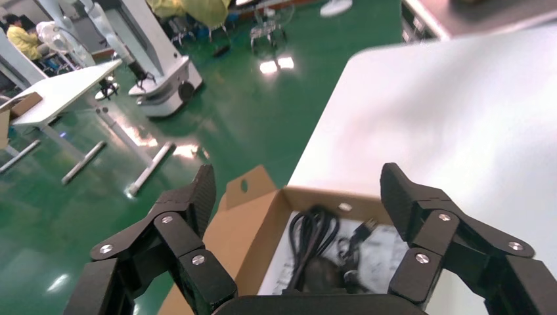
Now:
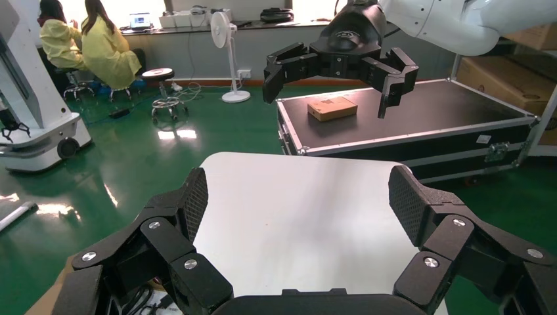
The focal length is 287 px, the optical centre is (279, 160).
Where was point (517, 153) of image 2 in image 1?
out of view
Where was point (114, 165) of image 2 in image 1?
[227, 103]
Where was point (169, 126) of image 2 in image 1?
[269, 54]
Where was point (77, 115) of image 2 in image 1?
[187, 58]
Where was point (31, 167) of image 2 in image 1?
[163, 112]
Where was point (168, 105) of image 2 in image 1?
[266, 32]
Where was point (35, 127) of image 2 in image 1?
[158, 75]
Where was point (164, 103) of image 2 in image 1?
[261, 31]
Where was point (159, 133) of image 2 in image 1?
[261, 65]
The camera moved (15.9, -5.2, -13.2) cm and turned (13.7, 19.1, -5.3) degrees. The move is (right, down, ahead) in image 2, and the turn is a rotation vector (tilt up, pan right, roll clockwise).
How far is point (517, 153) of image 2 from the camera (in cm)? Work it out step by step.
Same point in image 1: out of view, so can't triangulate
Depth ~ 174.7 cm
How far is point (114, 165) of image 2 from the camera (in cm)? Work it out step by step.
Same point in image 1: (227, 103)
Lens distortion: small
Without the rotation = (227, 103) rotated by (-13.7, -19.1, 5.3) degrees = (123, 160)
Parallax in x = 123 - 114 = 9 px, too small to triangulate
Depth ~ 245.5 cm
